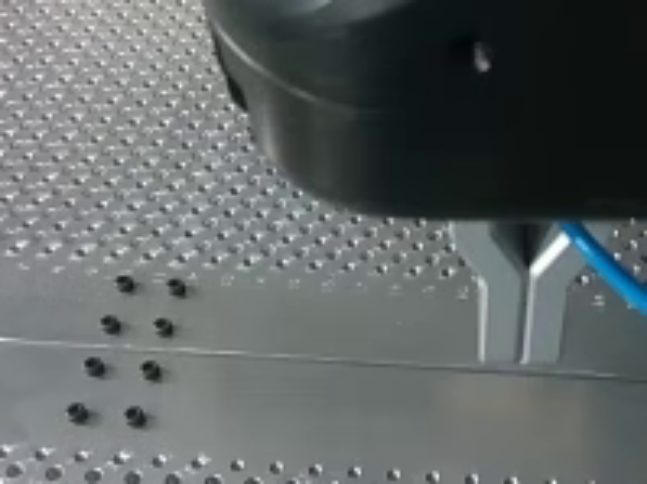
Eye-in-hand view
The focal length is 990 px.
Looking at the surface at column 24, row 37 and the surface at column 414, row 306, the one further back is the surface at column 24, row 37.
The surface at column 66, row 115 and the surface at column 242, row 300 sit about 8.5 in from each other.
Comparing the surface at column 242, row 300 with the surface at column 242, row 134, the object at greater depth is the surface at column 242, row 134.
In this photo, of the surface at column 134, row 397 and the surface at column 151, row 196, the one closer to the camera is the surface at column 134, row 397.
The distance from the camera to the surface at column 66, row 115 comes out to 27.9 in.
The direct distance between the surface at column 24, row 37 and the surface at column 151, row 196 works out to 8.1 in.
